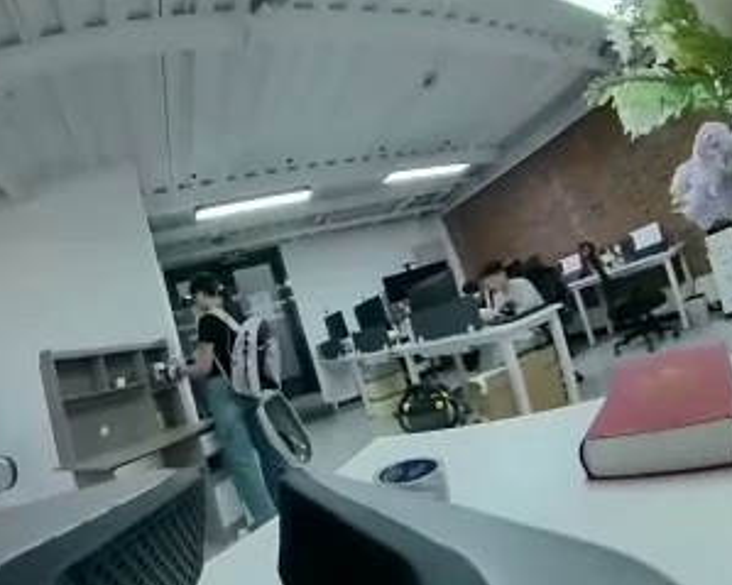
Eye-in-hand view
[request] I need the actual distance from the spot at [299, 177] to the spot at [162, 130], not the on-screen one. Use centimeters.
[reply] 179 cm
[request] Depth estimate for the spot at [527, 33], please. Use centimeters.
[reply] 308 cm
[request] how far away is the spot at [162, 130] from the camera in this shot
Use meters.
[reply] 2.48 m
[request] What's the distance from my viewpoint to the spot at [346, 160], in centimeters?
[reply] 434 cm
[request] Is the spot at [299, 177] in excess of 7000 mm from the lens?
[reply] No
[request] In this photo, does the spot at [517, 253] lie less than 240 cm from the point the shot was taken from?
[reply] No
